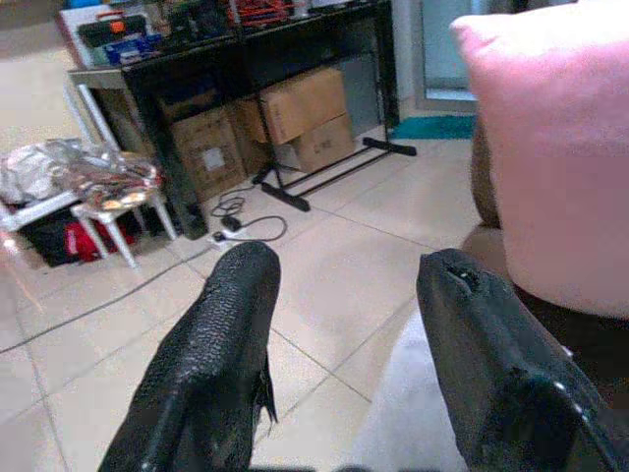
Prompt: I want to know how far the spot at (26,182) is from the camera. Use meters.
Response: 1.565 m

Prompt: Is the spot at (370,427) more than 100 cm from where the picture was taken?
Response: no

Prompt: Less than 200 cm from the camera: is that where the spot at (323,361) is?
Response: yes

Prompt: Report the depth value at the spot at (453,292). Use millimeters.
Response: 79 mm

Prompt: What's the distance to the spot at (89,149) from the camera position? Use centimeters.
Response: 142.9 cm

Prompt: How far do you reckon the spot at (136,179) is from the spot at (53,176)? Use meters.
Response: 0.420 m

